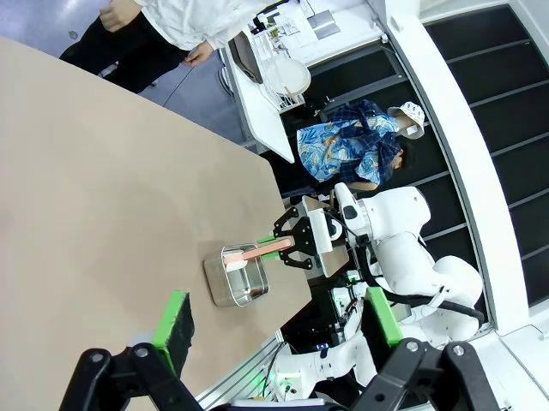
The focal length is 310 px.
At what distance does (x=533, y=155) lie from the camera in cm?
323.4

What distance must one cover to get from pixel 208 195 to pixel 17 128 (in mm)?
472

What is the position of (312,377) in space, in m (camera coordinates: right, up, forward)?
(0.135, -0.570, 0.953)

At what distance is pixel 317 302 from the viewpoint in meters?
1.996

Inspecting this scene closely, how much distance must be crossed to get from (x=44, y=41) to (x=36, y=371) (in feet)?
5.800

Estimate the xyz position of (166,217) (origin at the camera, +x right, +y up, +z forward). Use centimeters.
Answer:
(-19.8, -1.3, 56.0)

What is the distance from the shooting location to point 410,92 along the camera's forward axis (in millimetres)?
4126

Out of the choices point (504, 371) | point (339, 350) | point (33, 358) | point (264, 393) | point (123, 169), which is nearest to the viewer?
point (33, 358)

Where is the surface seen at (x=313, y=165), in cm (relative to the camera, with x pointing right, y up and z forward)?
(26.5, 29.1, 201.5)

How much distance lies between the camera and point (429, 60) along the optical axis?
375.4cm

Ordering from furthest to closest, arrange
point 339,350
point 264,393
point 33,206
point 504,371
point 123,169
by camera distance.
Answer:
point 504,371, point 339,350, point 264,393, point 123,169, point 33,206

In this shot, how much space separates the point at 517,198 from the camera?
334.3 cm

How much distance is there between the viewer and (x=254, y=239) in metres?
0.880

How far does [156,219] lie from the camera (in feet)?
1.749

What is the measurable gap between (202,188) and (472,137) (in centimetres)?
415.5

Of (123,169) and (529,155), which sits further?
(529,155)

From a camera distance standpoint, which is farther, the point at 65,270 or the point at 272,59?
the point at 272,59

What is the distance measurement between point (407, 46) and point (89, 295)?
484.1 centimetres

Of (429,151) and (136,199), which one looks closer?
(136,199)

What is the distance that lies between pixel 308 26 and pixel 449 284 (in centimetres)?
455.0

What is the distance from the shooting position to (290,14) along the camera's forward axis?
3.939m

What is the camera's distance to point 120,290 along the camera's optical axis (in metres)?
0.402

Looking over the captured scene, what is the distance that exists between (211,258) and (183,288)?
96mm
